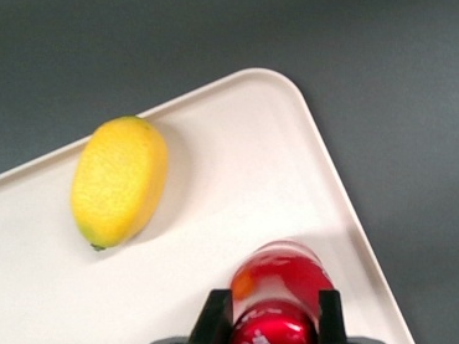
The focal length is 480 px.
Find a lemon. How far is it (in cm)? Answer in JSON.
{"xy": [119, 179], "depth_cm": 28.9}
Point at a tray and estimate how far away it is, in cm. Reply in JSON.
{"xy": [261, 138], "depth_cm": 33.9}
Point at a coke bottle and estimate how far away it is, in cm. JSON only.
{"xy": [271, 339], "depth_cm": 12.9}
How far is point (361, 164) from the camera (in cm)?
34.2
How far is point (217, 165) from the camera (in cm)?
33.5
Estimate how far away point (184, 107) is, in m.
0.339
